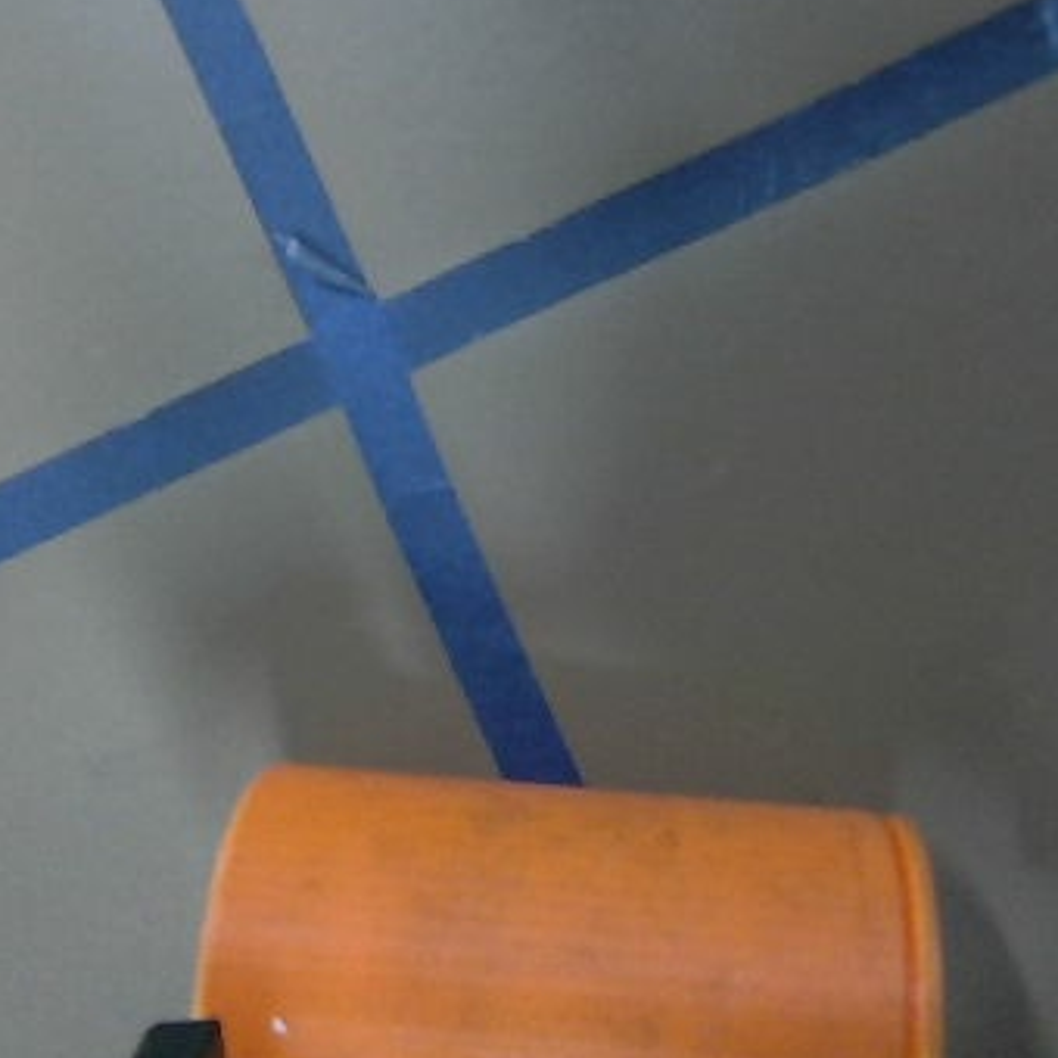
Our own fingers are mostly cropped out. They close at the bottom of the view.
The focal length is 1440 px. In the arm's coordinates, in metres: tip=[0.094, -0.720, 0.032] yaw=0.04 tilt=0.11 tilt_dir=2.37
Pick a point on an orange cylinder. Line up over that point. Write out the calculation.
Orange cylinder: at (670, 997)
Where the gripper would land: (655, 1045)
Gap right in the picture: about 0.002 m
Gap up in the picture: about 0.007 m
Picture right, in the arm's axes = (cos(yaw), sin(yaw)) = (cos(0.04), sin(0.04)) = (0.999, 0.040)
Picture up, in the arm's axes = (-sin(yaw), cos(yaw)) = (-0.040, 0.999)
Move = gap right * picture right + gap up * picture up = 0.002 * (0.999, 0.040) + 0.007 * (-0.040, 0.999) = (0.002, 0.007) m
Target = tip + move = (0.094, -0.720) + (0.002, 0.007) = (0.096, -0.713) m
Distance to move = sqrt(0.002^2 + 0.007^2) = 0.007 m
Lined up before moving (within 0.02 m)? 0.007 < 0.02, so yes
